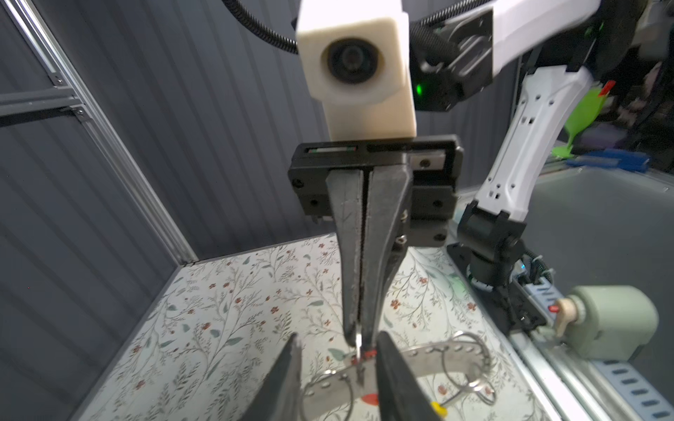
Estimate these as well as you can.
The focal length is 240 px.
what is distance between the spot at pixel (595, 373) and the spot at pixel (60, 223)
Measure in cm. Number only.
Answer:
91.0
How far back from the lens is the spot at pixel (439, 205), in cm? Number only.
Answer:
15.2
Does the spot at pixel (471, 42) appear deeper in the image than the spot at pixel (59, 160)? Return a boolean.
Answer:
False
